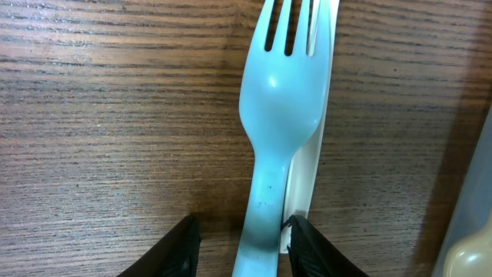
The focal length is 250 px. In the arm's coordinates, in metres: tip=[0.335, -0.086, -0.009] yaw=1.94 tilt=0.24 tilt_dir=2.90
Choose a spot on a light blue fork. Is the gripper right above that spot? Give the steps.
Light blue fork: at (282, 97)
Where the gripper would land: (243, 227)
Gap right in the image ≈ 0.011 m
Gap up in the image ≈ 0.050 m
Image right, in the arm's axes = (cos(yaw), sin(yaw)) = (cos(1.94), sin(1.94)) = (-0.361, 0.933)
Image up, in the arm's axes = (-sin(yaw), cos(yaw)) = (-0.933, -0.361)
Move = gap right × image right + gap up × image up = 0.011 × (-0.361, 0.933) + 0.050 × (-0.933, -0.361) = (-0.051, -0.008) m
Target = tip + move = (0.335, -0.086) + (-0.051, -0.008) = (0.284, -0.094) m
Distance to move = √((-0.051)² + (-0.008)²) = 0.052 m
Lined up (within 0.02 m)? 0.052 ≥ 0.02, so no
